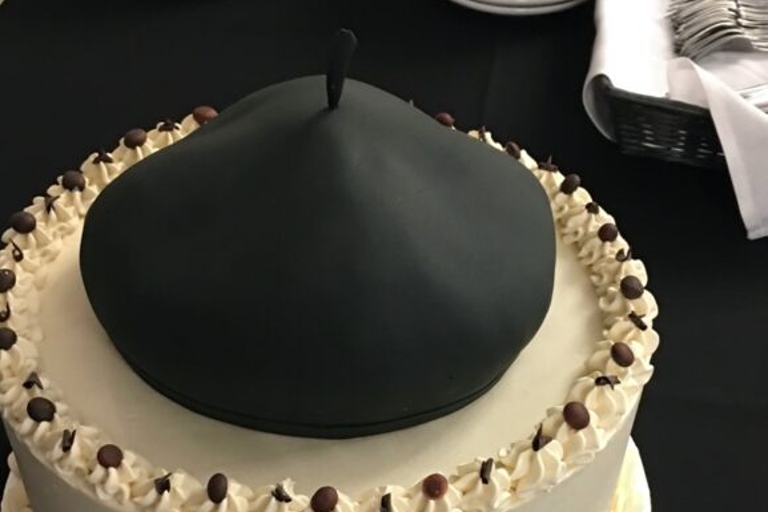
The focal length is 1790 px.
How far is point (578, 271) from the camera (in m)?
0.951
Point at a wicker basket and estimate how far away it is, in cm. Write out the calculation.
Position in the image: (658, 127)
Edge pixels: (590, 88), (723, 154)
Span in the image = √((723 - 590)² + (154 - 88)²) = 148 px
Real span ≈ 9.9 cm
Distance = focal length · real span / span in the image = 1790 · 9.9 / 148 = 119.7 cm
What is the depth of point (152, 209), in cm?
84.4
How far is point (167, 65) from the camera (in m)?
1.321
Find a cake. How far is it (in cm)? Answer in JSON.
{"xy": [318, 419], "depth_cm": 82.8}
